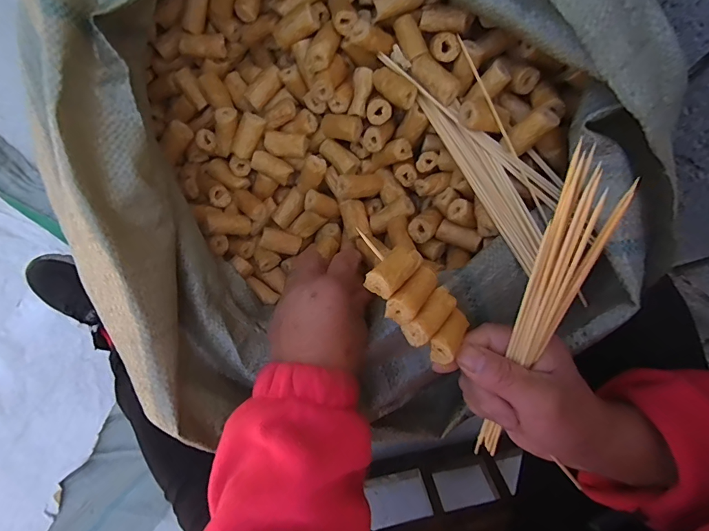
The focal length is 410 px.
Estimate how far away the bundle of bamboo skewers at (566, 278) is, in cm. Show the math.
Endpoints: (600, 166), (491, 456)
Real size ≈ 18.8 cm
Apparent size = √((600 − 491)² + (456 − 166)²) = 310 px
Depth = focal length × real size / apparent size = 410 × 18.8 / 310 = 24.9 cm
